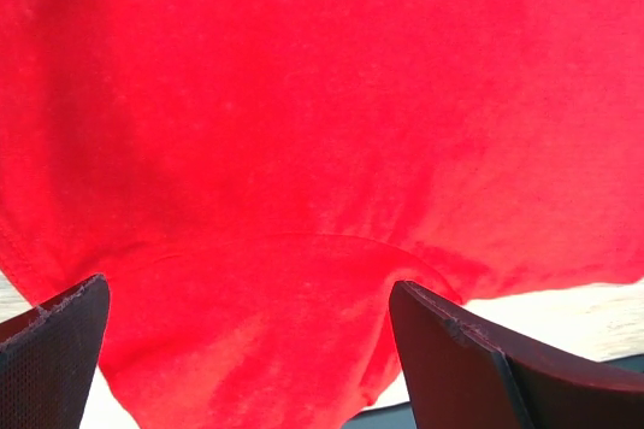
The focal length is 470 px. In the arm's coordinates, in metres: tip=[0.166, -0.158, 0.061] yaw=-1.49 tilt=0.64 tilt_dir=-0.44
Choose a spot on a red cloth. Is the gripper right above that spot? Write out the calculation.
Red cloth: at (260, 131)
Going straight down, the gripper lands at: (210, 236)
Offset right in the image ~ 0.020 m
Offset up in the image ~ 0.042 m
Image right, in the arm's axes = (cos(yaw), sin(yaw)) = (cos(-1.49), sin(-1.49)) = (0.081, -0.997)
Image up, in the arm's axes = (-sin(yaw), cos(yaw)) = (0.997, 0.081)
Move = offset right * image right + offset up * image up = 0.020 * (0.081, -0.997) + 0.042 * (0.997, 0.081) = (0.043, -0.017) m
New position = tip + move = (0.166, -0.158) + (0.043, -0.017) = (0.209, -0.175) m
Distance to move = sqrt(0.043**2 + (-0.017)**2) = 0.046 m
Lined up (within 0.02 m)? 0.046 >= 0.02, so no
